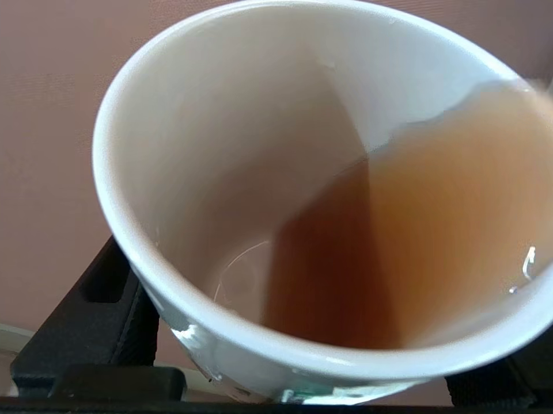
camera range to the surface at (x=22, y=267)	31.1 cm.
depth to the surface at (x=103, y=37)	22.9 cm.
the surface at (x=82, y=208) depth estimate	28.5 cm.
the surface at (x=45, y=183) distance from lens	27.1 cm.
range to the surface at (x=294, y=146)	12.3 cm.
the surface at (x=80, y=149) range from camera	26.1 cm.
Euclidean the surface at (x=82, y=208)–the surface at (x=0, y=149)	6.8 cm.
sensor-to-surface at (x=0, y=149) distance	25.5 cm.
